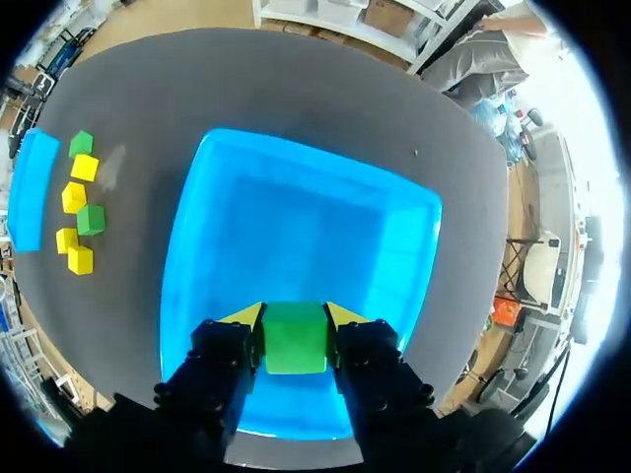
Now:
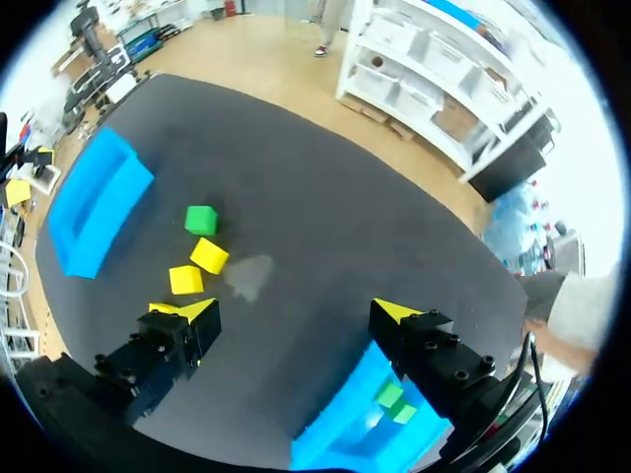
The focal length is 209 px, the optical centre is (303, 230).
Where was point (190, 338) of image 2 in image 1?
on the gripper
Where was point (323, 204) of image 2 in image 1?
[167, 80]
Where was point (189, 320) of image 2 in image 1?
on the gripper
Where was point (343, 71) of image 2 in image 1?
[255, 1]
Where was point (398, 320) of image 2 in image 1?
on the gripper
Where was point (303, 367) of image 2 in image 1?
[159, 240]
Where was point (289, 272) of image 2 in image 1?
[137, 146]
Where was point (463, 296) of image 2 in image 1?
[372, 115]
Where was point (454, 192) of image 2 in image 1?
hidden
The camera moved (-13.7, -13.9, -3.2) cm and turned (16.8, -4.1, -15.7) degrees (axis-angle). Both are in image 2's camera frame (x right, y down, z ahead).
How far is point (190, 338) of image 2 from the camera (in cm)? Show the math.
Same point in image 1: it moves with the camera, so can't triangulate
Depth by eye ≈ 6.4 cm
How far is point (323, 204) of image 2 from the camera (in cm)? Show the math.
Same point in image 1: (167, 80)
Lens distortion: too large to triangulate
Depth by eye ≈ 26.9 cm
